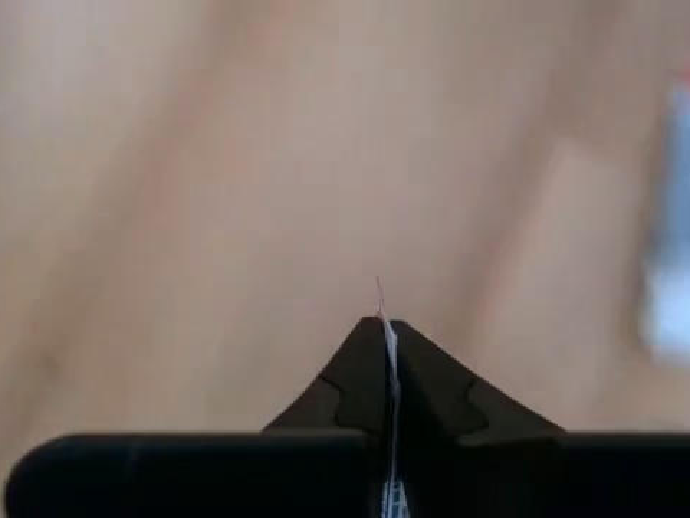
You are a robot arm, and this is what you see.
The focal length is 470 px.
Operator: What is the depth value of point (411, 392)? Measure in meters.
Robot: 0.075 m.
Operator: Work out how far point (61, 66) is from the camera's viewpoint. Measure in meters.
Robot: 0.175 m.
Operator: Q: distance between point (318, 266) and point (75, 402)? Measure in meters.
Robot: 0.098 m.
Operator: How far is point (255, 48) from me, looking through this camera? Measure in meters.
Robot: 0.175 m.
